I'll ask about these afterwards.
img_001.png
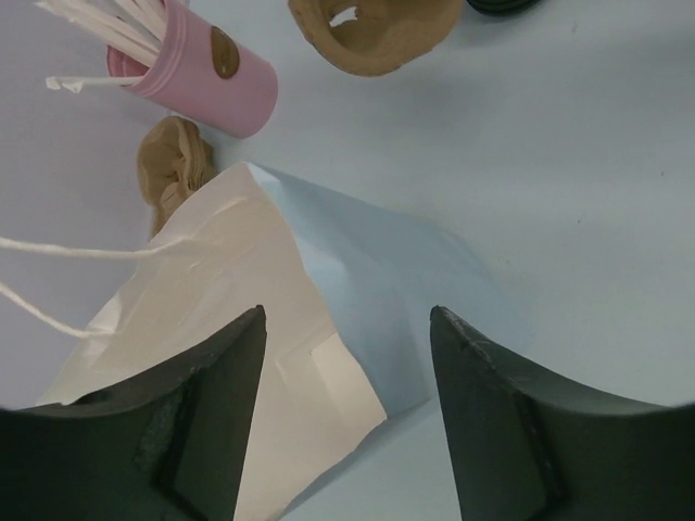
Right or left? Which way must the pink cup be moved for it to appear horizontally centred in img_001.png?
Right.
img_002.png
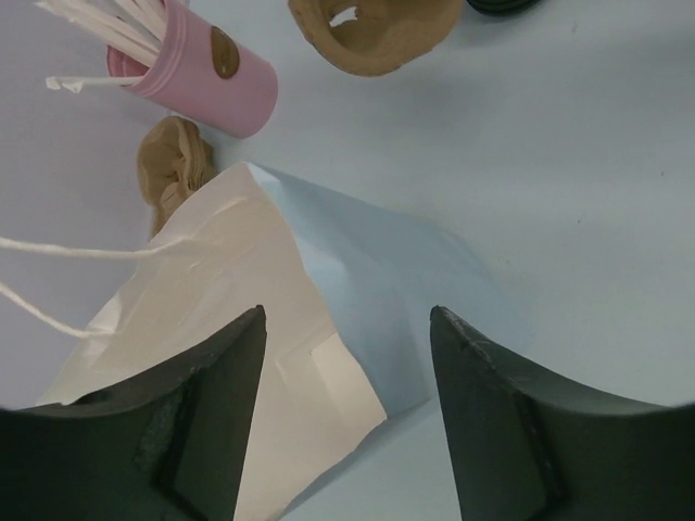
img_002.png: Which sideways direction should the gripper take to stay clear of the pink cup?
Right.
